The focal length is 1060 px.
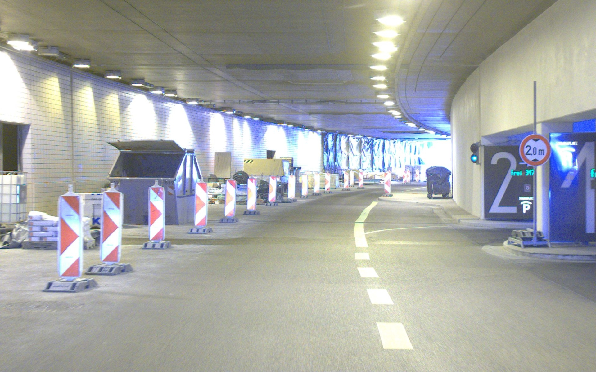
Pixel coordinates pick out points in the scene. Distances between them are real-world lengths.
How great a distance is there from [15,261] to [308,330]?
8232 millimetres

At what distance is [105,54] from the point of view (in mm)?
28120

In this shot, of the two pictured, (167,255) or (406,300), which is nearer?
(406,300)

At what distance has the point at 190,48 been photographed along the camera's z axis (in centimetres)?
2615

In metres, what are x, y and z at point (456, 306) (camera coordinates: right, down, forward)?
(1.82, 1.39, 12.03)

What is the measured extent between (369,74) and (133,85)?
347 inches

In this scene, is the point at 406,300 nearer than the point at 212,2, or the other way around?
the point at 406,300

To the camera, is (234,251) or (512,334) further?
(234,251)

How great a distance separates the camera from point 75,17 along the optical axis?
20863mm

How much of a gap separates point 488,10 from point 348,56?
29.2 ft

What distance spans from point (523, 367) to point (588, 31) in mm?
9592

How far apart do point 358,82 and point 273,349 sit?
27707 mm

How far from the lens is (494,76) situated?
93.0 ft

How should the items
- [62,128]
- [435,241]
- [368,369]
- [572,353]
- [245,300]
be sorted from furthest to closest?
[62,128] → [435,241] → [245,300] → [572,353] → [368,369]

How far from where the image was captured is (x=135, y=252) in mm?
18981

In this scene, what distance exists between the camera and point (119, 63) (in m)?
30.5

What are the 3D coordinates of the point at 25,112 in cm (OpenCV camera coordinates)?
(-659, -169, 2595)

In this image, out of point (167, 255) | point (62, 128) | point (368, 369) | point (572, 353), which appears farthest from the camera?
point (62, 128)

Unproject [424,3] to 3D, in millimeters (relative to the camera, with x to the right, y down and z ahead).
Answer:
(2229, -3087, 18468)

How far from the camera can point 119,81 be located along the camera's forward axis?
3505 centimetres

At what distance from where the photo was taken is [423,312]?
449 inches

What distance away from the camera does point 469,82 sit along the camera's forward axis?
36.1 meters

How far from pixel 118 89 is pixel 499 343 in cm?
2706
